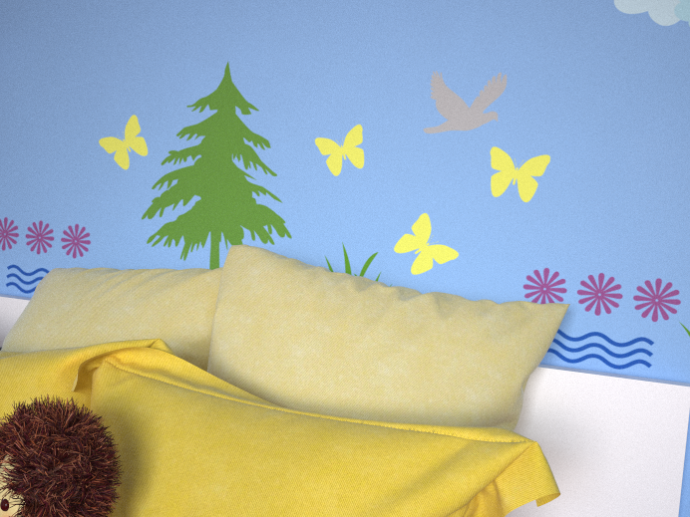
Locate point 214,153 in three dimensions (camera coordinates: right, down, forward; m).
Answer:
(-0.27, -0.21, 1.83)

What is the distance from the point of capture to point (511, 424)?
1.38m

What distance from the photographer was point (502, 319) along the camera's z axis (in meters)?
1.41

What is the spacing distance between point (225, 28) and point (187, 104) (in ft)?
0.57

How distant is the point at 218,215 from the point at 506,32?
675 millimetres

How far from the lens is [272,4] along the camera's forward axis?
179cm

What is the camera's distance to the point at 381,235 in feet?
5.55

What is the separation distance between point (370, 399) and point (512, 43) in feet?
2.39

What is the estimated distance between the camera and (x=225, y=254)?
1.82 meters

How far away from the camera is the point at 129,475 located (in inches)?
42.8

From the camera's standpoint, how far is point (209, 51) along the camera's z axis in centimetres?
184

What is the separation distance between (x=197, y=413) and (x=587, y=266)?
768 millimetres

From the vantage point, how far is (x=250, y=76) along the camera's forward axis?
1.81m

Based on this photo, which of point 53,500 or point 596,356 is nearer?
point 53,500

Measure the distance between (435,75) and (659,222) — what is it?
0.49 m

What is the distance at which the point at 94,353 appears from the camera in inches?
49.5

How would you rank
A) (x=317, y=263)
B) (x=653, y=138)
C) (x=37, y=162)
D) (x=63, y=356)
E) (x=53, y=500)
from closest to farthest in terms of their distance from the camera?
(x=53, y=500), (x=63, y=356), (x=653, y=138), (x=317, y=263), (x=37, y=162)

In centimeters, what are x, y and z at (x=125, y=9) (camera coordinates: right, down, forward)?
(-47, -53, 192)

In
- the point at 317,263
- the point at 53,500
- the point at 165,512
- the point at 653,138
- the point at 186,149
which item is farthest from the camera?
the point at 186,149

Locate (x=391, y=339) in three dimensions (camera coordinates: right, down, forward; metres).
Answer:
(0.07, 0.12, 1.35)

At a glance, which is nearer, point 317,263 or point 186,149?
point 317,263

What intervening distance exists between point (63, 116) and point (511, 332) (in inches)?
44.9
